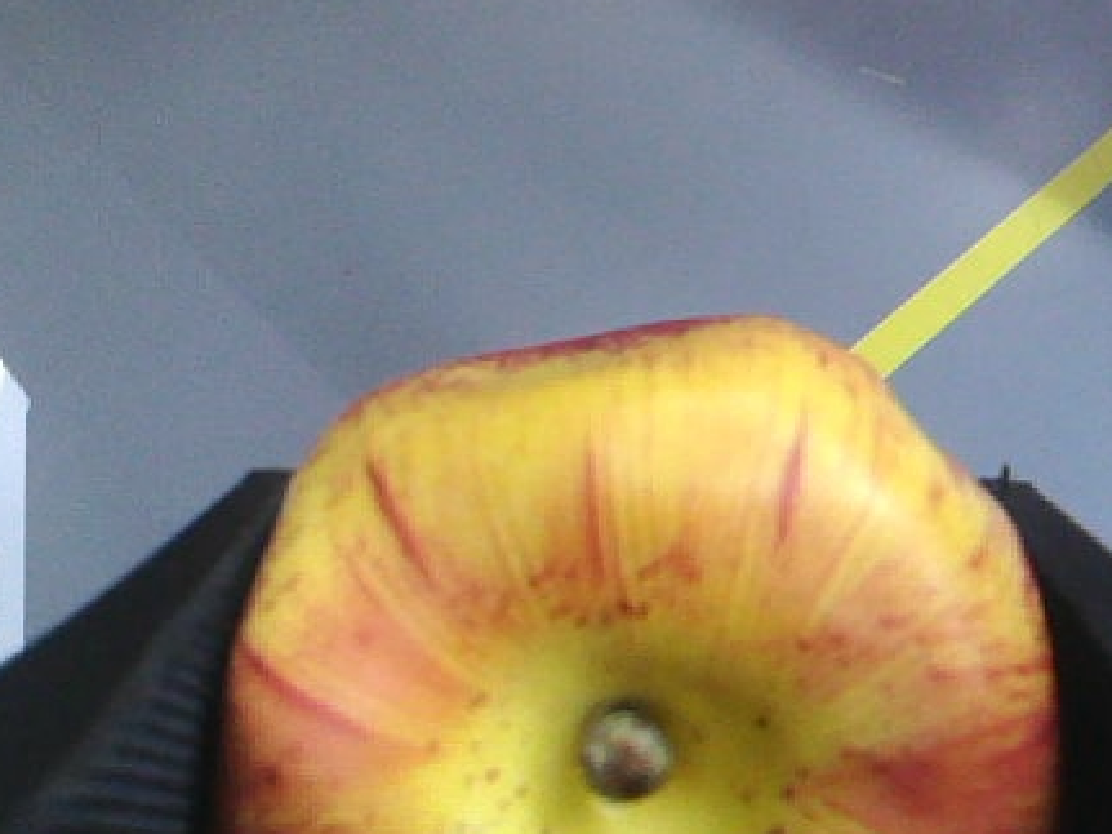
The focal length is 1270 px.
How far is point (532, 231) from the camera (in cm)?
159.0
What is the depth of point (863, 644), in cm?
9.1
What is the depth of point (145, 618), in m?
0.09
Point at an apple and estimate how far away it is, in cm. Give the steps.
Position in the image: (633, 618)
Endpoints: (246, 613), (1041, 613)
Size in the image = 1041 - 246 = 795 px
True size: about 5.8 cm
Distance from the camera = focal length * true size / size in the image = 1270 * 5.8 / 795 = 9.3 cm
